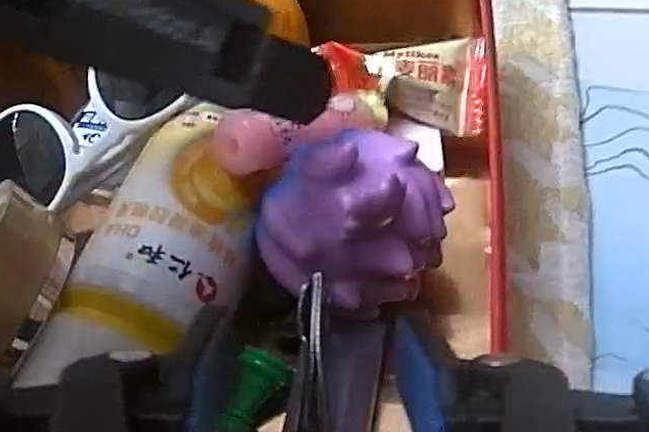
How wide is the purple spiky toy where the fingers would close on it? Use mm.
48

please estimate depth for the purple spiky toy
Use mm.
189

